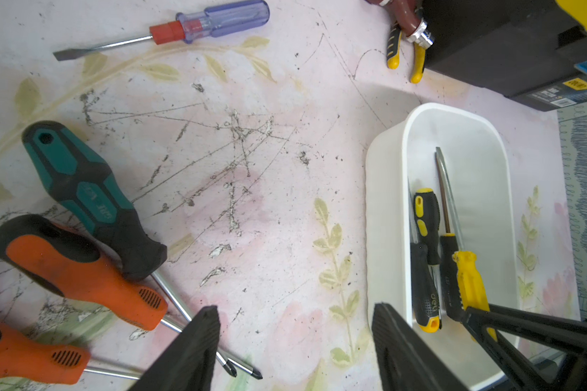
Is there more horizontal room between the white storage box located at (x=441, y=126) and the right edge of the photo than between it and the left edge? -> no
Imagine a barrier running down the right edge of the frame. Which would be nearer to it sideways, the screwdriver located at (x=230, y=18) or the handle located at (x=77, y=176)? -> the screwdriver
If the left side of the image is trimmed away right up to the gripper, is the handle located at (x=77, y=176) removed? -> yes
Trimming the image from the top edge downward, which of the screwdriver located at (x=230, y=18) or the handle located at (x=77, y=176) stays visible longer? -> the handle
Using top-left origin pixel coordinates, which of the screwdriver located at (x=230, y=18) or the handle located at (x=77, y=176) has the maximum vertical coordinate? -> the handle
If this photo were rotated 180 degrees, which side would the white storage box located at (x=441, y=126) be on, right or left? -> left
